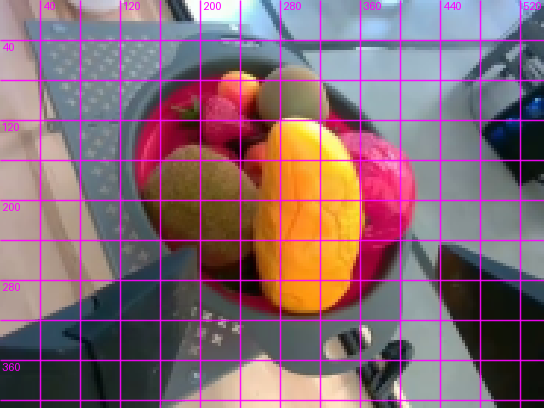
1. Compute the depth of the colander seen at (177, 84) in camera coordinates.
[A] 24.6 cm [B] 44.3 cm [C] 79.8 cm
A
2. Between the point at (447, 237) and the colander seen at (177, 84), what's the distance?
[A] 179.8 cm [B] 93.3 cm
A
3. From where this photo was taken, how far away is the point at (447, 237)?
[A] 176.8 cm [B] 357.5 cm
A
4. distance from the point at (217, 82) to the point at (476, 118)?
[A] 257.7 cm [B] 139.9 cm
A
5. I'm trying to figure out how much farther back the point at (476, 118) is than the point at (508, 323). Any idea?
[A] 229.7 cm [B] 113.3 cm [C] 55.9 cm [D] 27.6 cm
A
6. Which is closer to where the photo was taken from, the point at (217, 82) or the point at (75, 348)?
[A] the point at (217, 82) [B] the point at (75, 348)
B
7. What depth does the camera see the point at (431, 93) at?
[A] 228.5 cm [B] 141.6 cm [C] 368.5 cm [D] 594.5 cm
A
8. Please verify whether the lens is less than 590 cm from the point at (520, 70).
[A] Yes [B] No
A
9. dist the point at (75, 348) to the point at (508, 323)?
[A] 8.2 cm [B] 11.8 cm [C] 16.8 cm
A
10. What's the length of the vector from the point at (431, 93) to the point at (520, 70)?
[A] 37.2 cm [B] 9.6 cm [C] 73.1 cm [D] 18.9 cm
C
